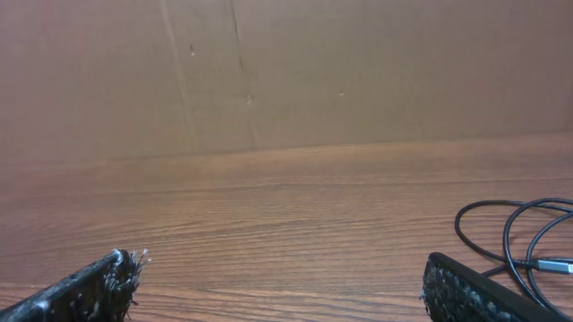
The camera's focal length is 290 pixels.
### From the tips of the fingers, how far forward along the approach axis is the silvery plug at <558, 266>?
Looks like 13.0 centimetres.

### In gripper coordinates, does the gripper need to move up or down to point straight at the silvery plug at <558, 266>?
Move the gripper down.

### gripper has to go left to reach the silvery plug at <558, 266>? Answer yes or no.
No

